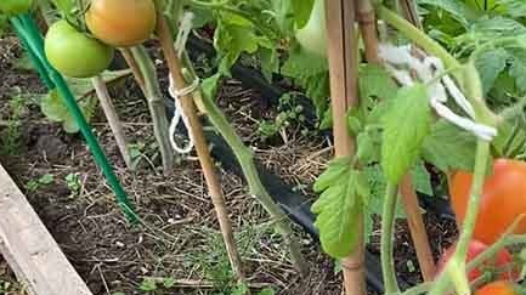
So how far away from us is the ripening tomato at (502,199) in this picture? A rough figure will do. Say it as you would aloud.
Answer: Ninety-two centimetres.
The plant stem at (154,106) vs the green tomato at (75,51): is the first one nearer the camera?
Answer: No.
Farther one, the point at (351,81) or the bamboo stake at (201,151)?
Answer: The bamboo stake at (201,151).
how far is the green tomato at (75,51) from the plant stem at (154,106) in real life
A rough figure will do. Say it as you would aloud.
Answer: Twenty-eight centimetres.
